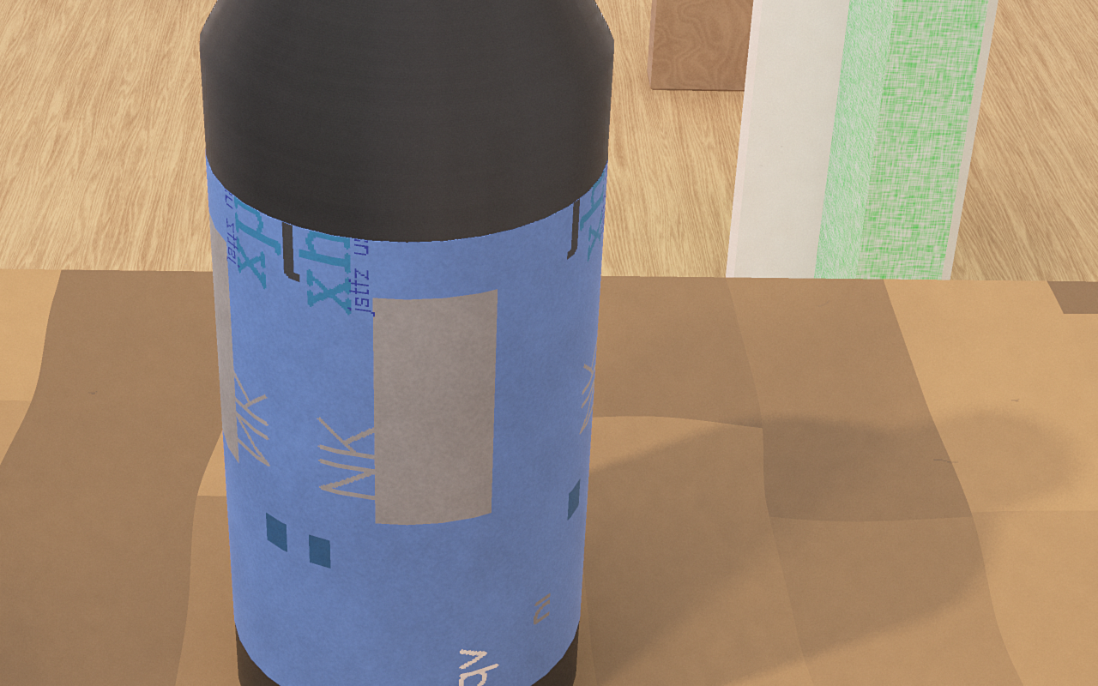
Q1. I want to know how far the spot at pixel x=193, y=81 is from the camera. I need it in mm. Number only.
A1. 2547

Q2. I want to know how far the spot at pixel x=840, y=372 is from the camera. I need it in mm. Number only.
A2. 499

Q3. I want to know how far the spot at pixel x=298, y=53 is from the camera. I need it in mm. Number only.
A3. 304

